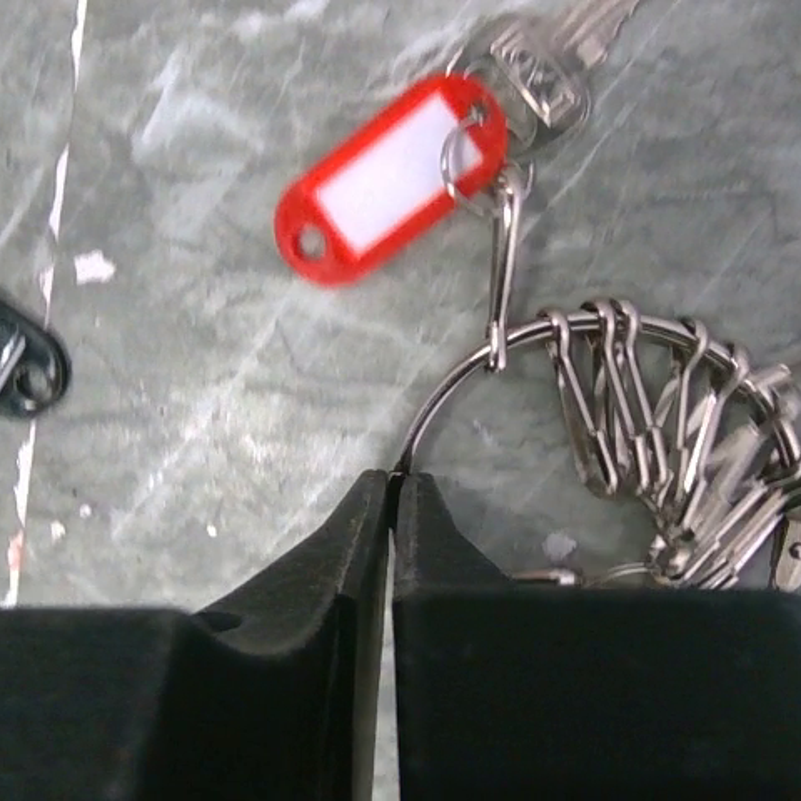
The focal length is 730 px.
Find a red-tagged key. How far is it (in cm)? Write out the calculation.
Pixel: (367, 201)
Edge pixels: (284, 256), (494, 103)
Size in pixels = sqrt((494 - 284)^2 + (256 - 103)^2) = 260 px
True size ≈ 4.8 cm
Distance = focal length * true size / size in pixels = 730 * 4.8 / 260 = 13.5 cm
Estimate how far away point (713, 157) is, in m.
0.131
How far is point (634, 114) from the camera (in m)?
0.130
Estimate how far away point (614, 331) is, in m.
0.138
